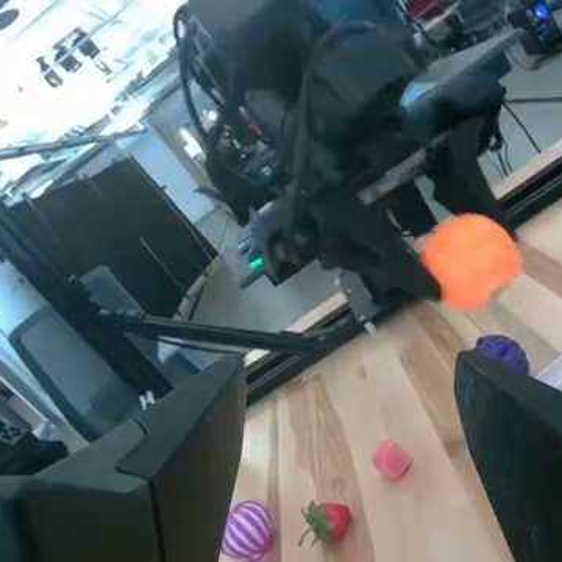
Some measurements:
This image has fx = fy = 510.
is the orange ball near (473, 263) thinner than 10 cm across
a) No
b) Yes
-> b)
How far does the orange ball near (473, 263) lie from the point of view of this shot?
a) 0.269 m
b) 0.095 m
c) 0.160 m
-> a)
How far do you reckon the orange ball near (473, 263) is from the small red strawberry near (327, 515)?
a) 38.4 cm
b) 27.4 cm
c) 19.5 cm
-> b)
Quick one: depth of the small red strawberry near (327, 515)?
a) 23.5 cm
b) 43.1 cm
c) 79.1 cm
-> b)
